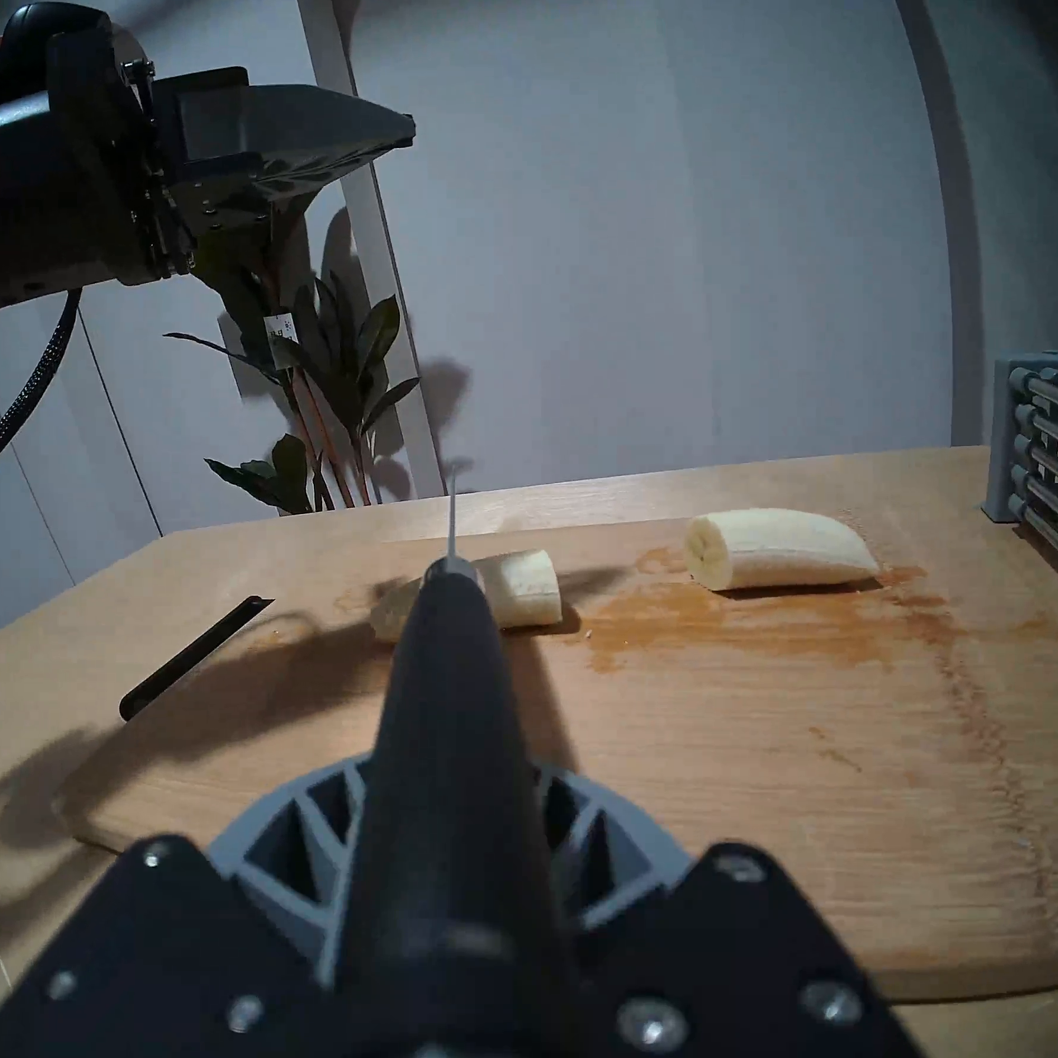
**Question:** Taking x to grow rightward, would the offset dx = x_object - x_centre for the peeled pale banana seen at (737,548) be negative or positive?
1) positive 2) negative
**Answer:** 1)

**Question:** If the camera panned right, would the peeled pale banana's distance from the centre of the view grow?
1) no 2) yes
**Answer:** 1)

